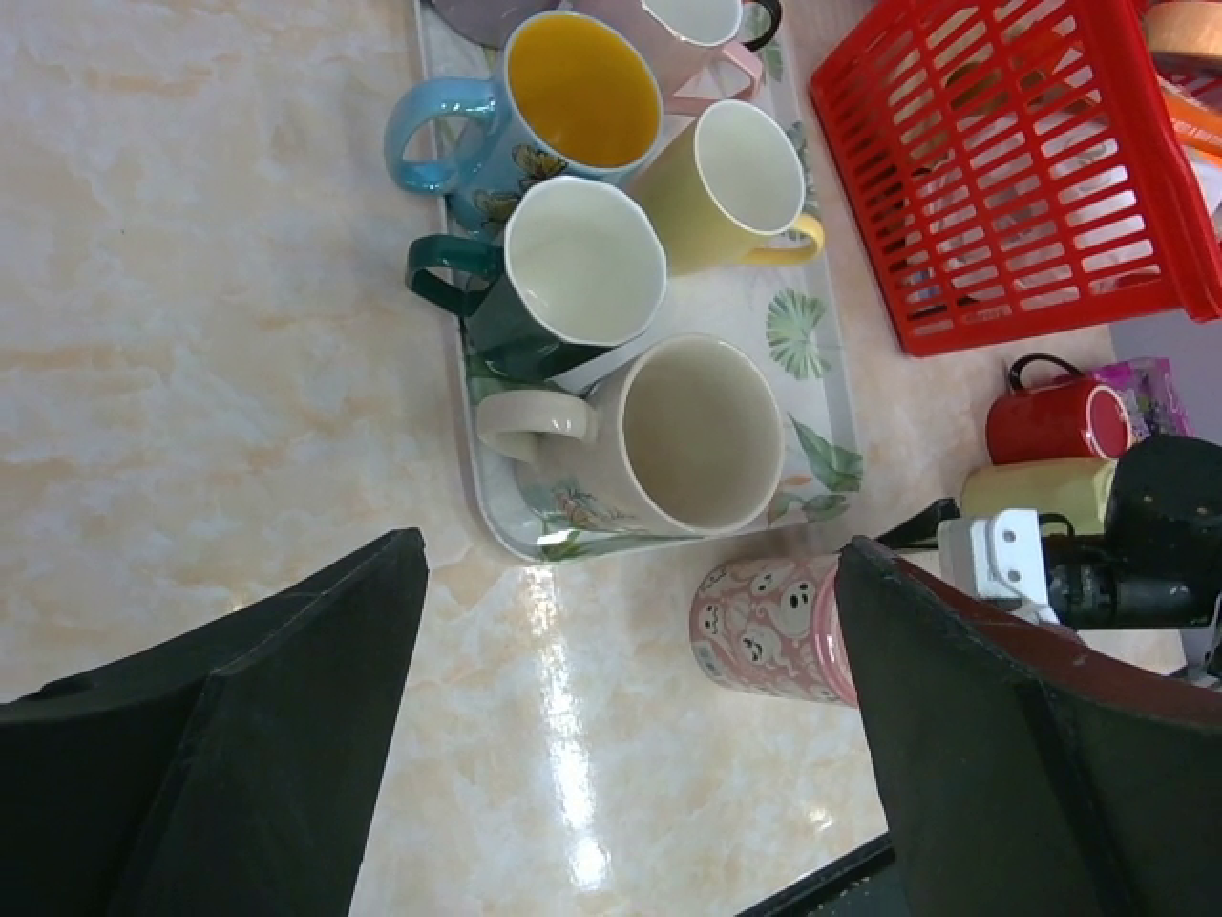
Query: If the image were rotated 180 degrees in its own plane, which side of the green handle at pixel (468, 256) would the yellow mug at pixel (701, 218) be on, left or right?
Result: Left.
Query: Were this image turned on its side clockwise, would the yellow mug at pixel (701, 218) be shown above or below the green handle at pixel (468, 256)?
Result: Below.
